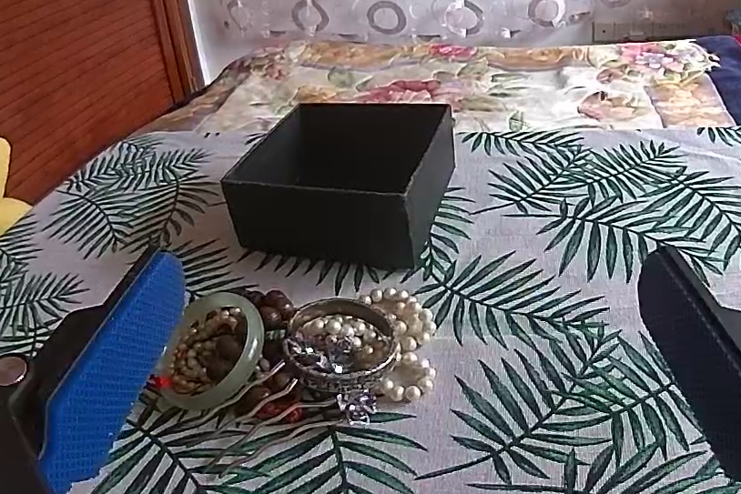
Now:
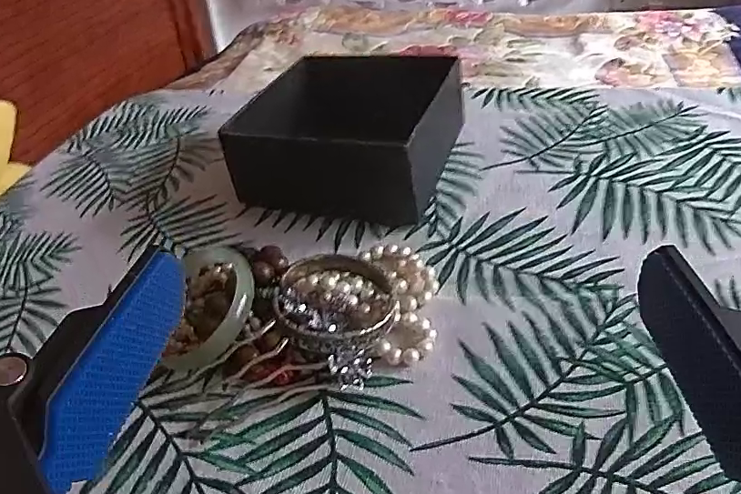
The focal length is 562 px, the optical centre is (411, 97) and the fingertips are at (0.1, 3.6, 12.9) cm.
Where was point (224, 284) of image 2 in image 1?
[234, 328]
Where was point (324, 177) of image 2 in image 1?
[323, 223]
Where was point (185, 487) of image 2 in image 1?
out of view
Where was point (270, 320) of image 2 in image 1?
[280, 362]
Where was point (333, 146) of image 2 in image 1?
[332, 195]
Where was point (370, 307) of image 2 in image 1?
[372, 348]
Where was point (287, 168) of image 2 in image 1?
[287, 215]
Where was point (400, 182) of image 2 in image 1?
[397, 229]
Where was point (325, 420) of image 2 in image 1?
[335, 453]
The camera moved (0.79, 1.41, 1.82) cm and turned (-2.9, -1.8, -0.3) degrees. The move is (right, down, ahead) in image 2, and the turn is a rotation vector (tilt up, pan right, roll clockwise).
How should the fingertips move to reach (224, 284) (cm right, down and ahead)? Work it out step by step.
Match in image 1: (234, 328)
Lens distortion: too large to triangulate
Depth by eye ≈ 25.9 cm
Right of the camera ≈ -9.3 cm
Down from the camera ≈ 9.4 cm
From the fingertips = (right, down, depth) - fingertips = (-9.3, 9.4, 25.9) - (0.1, 3.6, 12.9) = (-9.4, 5.8, 13.0) cm
Between the fingers? no
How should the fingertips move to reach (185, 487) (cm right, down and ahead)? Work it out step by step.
Match in image 1: out of view, so can't triangulate
Depth by eye ≈ 17.3 cm
Right of the camera ≈ -9.2 cm
Down from the camera ≈ 15.8 cm
From the fingertips = (right, down, depth) - fingertips = (-9.2, 15.8, 17.3) - (0.1, 3.6, 12.9) = (-9.3, 12.2, 4.4) cm
Between the fingers? no
